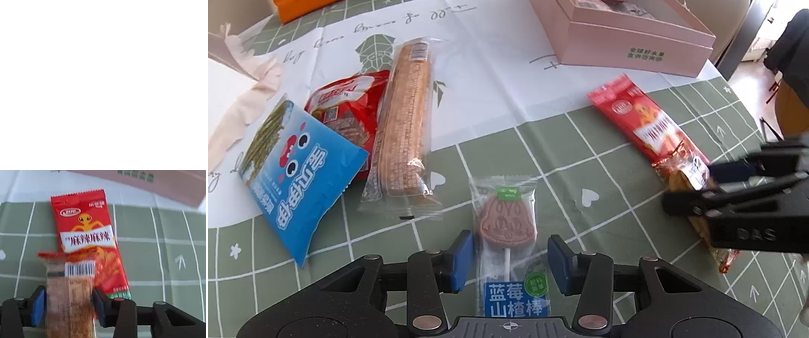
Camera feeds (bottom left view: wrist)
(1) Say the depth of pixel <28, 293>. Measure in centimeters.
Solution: around 17.0 cm
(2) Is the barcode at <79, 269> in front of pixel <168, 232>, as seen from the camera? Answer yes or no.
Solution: yes
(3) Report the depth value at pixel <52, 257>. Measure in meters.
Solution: around 0.140 m
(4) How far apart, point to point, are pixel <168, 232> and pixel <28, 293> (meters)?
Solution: around 0.171 m
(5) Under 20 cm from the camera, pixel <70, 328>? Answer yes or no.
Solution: yes
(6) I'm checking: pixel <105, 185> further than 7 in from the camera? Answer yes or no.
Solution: yes
